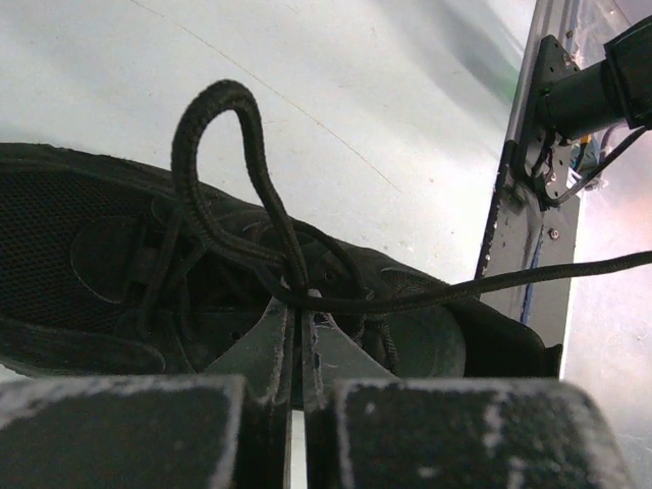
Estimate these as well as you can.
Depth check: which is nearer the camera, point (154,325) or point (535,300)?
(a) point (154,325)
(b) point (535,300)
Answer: (a)
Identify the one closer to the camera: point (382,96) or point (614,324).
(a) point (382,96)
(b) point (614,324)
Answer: (a)
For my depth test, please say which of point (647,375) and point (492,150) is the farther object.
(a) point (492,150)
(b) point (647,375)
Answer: (b)
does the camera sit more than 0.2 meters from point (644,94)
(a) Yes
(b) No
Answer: (a)
